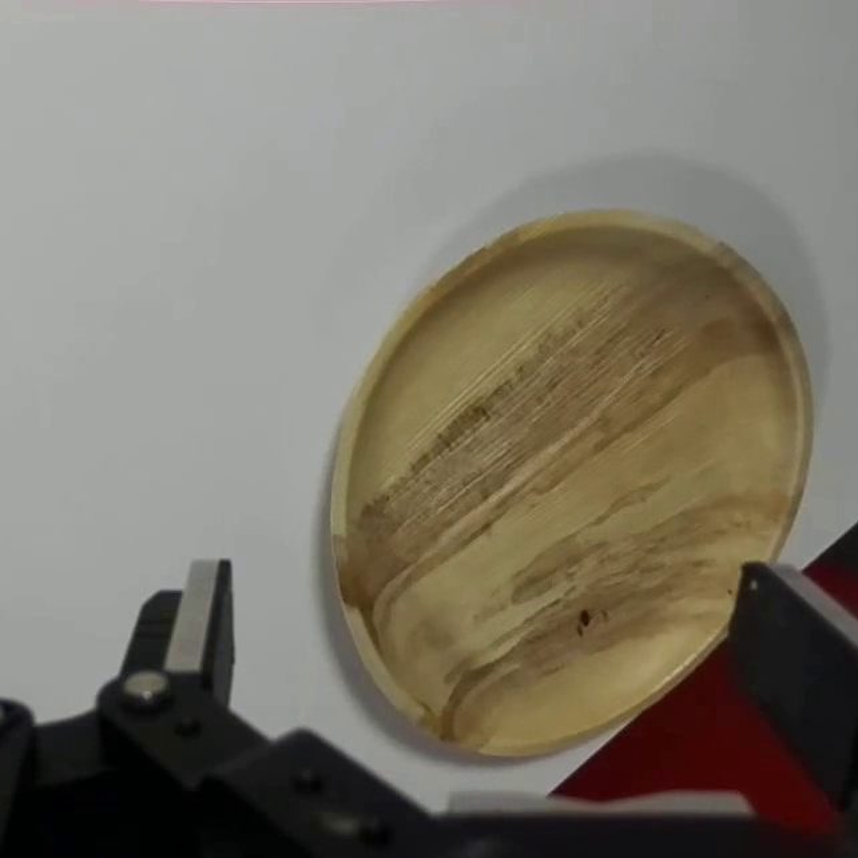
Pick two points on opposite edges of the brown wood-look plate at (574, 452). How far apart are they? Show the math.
True size ≈ 26.5 cm
Opposite edges: (399, 709), (719, 245)
Apparent size = √((719 - 399)² + (709 - 245)²) = 564 px
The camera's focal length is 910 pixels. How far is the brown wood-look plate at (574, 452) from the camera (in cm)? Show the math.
Distance from the camera = focal length × true size / apparent size = 910 × 26.5 / 564 = 42.8 cm
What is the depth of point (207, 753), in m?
0.10
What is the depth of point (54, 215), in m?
0.34
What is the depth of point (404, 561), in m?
0.43
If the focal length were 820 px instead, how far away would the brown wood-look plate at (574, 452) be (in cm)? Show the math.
Distance from the camera = focal length × true size / apparent size = 820 × 26.5 / 564 = 38.5 cm
